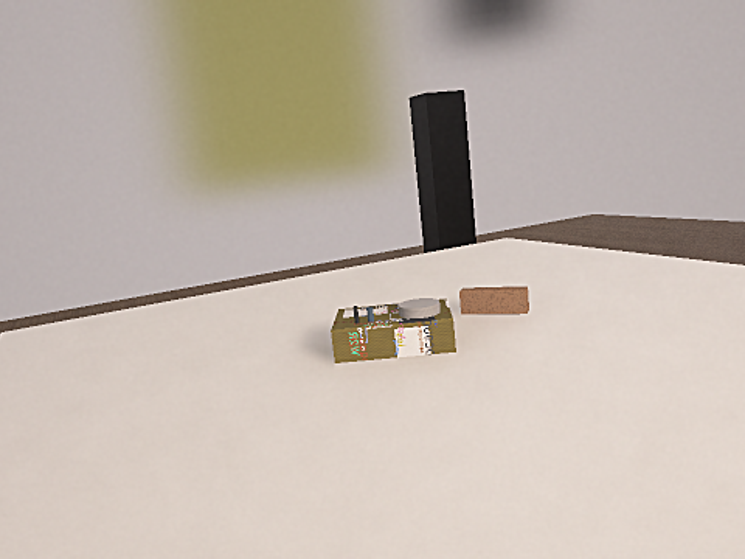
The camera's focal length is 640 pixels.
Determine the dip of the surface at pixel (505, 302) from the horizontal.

90°

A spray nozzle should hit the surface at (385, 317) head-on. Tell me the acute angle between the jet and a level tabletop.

89°

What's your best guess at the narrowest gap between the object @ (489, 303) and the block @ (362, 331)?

53 millimeters

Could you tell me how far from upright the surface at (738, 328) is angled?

90°

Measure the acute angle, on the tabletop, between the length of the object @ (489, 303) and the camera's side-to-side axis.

21°

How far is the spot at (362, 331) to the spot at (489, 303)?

180 millimeters

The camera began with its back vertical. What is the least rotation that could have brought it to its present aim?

11°

